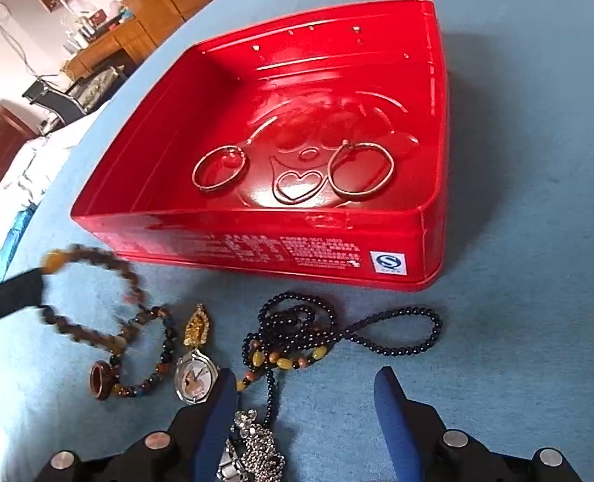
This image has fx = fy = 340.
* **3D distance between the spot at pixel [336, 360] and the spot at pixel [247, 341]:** 50 millimetres
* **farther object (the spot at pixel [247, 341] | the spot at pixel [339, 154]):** the spot at pixel [339, 154]
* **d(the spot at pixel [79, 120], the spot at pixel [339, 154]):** 2229 millimetres
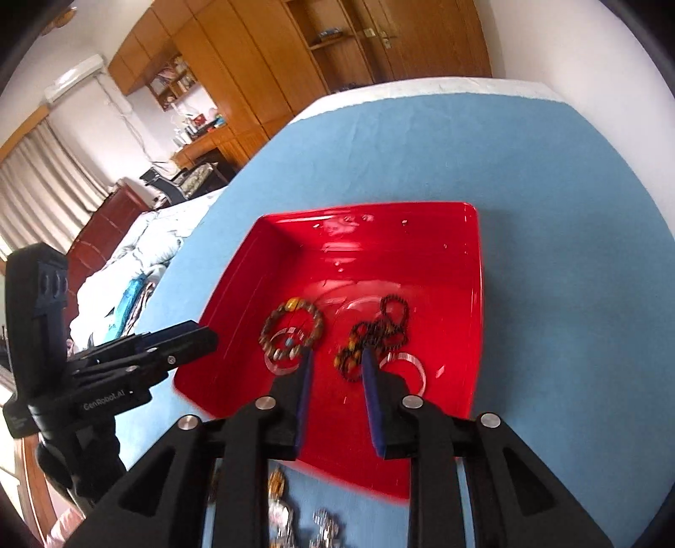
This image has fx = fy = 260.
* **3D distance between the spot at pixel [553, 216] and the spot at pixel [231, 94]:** 2513 millimetres
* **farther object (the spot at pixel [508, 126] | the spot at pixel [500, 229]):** the spot at pixel [508, 126]
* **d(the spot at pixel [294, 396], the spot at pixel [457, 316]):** 182 millimetres
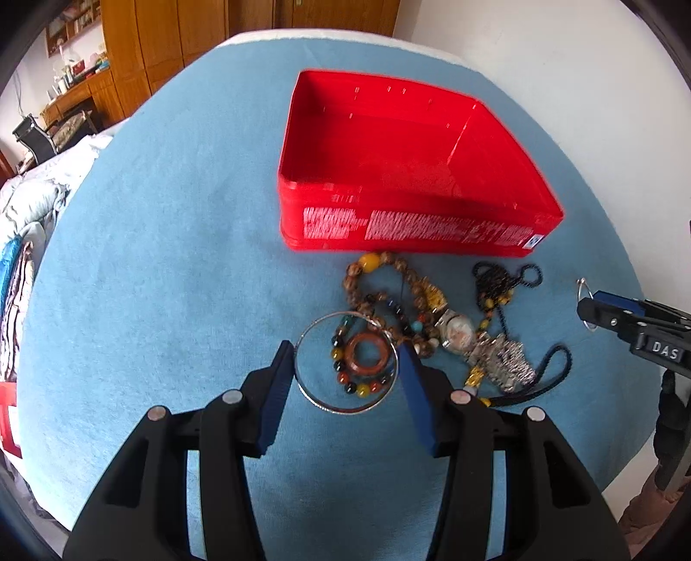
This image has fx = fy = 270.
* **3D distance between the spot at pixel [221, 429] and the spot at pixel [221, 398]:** 14 millimetres
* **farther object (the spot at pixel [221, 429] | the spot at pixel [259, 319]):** the spot at pixel [259, 319]
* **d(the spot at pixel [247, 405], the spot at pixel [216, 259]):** 144 millimetres
